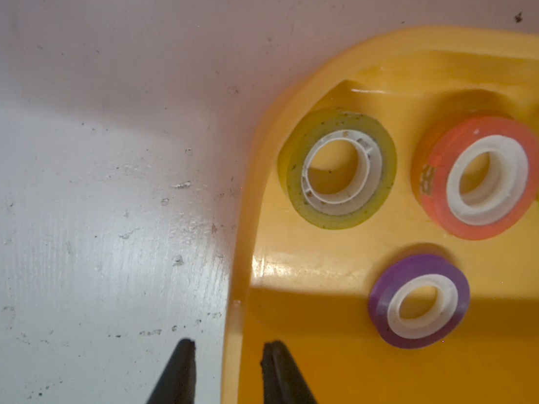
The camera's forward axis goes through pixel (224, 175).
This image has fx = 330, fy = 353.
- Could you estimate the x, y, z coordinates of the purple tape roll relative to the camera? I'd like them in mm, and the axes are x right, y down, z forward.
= (101, 48, 174)
